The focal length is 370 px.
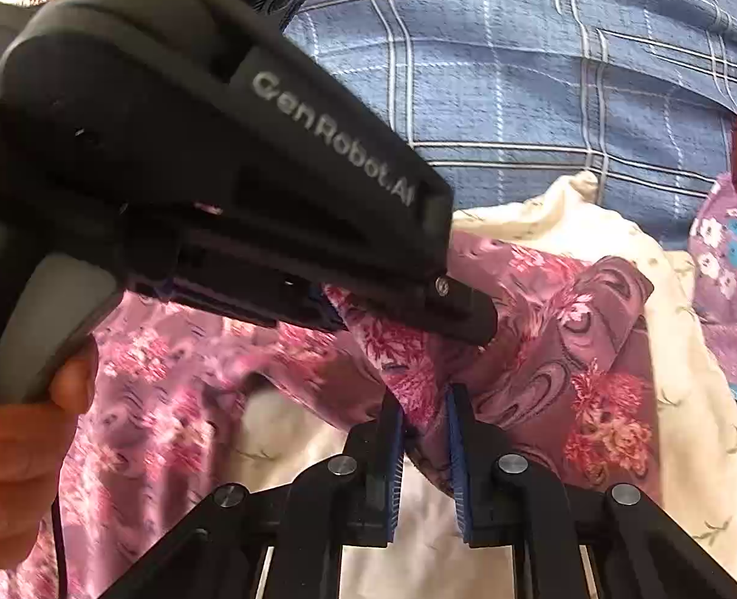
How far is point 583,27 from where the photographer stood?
0.203 m

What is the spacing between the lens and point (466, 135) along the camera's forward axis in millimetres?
272

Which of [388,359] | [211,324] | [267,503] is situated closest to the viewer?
[267,503]

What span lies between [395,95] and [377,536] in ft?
0.997

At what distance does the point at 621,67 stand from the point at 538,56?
7.4 cm

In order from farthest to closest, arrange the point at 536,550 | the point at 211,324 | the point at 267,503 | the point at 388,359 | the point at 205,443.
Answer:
the point at 211,324
the point at 205,443
the point at 388,359
the point at 267,503
the point at 536,550

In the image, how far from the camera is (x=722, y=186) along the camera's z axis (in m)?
0.194

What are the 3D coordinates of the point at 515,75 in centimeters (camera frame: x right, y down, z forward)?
(11.1, -17.8, 23.9)

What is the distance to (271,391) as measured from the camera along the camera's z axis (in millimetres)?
199

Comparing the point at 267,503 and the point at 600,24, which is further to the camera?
the point at 600,24

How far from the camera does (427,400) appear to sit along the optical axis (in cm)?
10.7

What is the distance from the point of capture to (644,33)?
0.609 feet

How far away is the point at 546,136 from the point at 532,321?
0.635 ft

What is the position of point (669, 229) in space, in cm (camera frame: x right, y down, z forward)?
(25.4, -6.0, 23.7)

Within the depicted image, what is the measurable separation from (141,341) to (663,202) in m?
0.425

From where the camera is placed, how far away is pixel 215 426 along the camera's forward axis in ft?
0.590

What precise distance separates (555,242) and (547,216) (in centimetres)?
2.8

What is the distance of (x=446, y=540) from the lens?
127 mm

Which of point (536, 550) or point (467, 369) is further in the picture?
point (467, 369)

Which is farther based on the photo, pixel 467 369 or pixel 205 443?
pixel 205 443

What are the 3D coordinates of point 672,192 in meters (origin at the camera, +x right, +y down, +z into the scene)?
(0.249, -0.091, 0.224)

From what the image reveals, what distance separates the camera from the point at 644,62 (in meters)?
0.196

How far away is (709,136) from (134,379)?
491 mm
